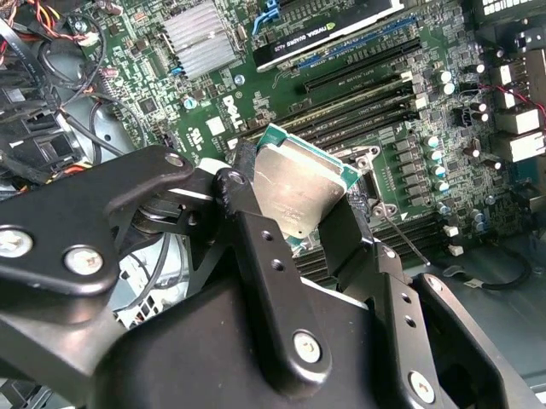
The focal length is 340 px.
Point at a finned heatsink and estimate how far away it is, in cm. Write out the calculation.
Pixel: (196, 31)
Edge pixels: (174, 52), (224, 29)
Size in the image = sqrt((224 - 174)**2 + (52 - 29)**2) = 55 px
Actual size ~ 4.2 cm
Distance = focal length * actual size / size in the image = 340 * 4.2 / 55 = 26.0 cm
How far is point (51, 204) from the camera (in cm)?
7.0
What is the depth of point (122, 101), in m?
0.277
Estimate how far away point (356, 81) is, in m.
0.262
